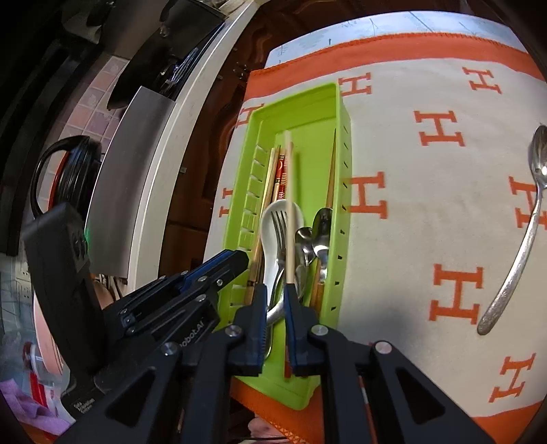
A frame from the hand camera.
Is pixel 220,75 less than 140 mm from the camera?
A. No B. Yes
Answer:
A
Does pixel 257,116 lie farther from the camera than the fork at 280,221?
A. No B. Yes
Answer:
B
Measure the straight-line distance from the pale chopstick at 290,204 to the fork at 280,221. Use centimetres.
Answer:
2.1 cm
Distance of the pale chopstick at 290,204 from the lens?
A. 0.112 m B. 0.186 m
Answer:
B
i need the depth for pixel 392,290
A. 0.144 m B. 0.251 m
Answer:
A
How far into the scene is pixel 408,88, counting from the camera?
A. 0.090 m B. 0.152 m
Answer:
B
